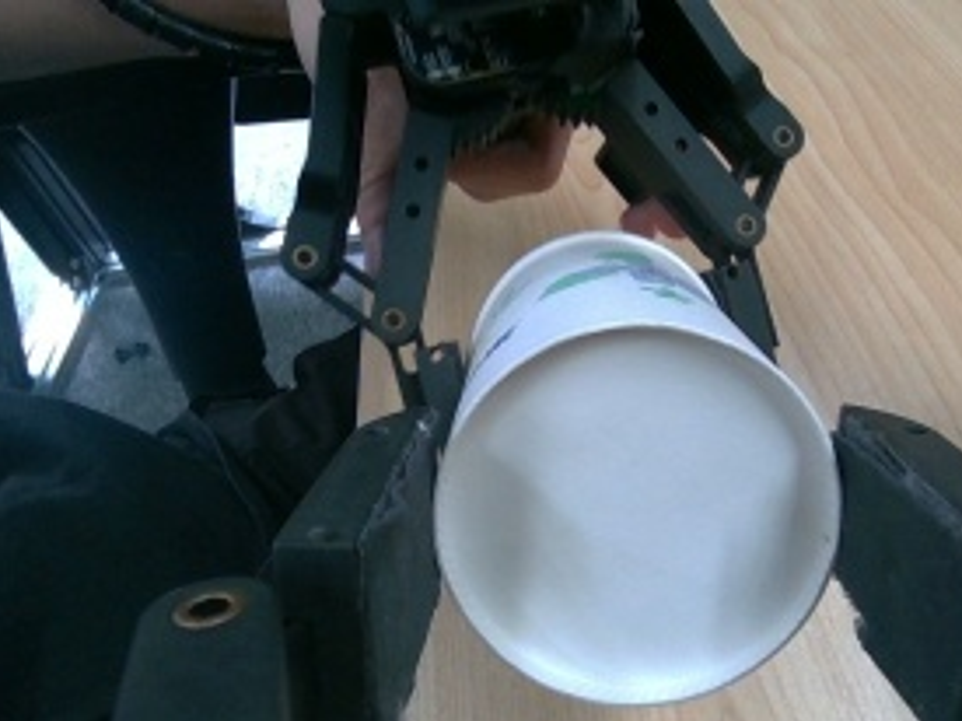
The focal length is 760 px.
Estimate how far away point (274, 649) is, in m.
0.062
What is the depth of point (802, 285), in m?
0.283
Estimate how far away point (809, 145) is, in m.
0.336
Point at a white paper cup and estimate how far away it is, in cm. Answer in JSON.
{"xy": [638, 481], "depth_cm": 9.2}
